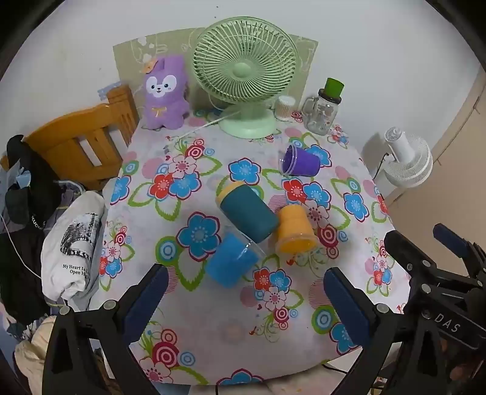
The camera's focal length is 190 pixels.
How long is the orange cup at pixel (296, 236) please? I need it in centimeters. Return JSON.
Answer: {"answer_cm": 8.8}
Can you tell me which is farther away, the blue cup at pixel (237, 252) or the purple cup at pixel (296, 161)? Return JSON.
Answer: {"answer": "purple cup"}
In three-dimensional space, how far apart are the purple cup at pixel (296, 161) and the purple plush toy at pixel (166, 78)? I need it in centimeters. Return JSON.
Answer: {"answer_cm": 40.1}
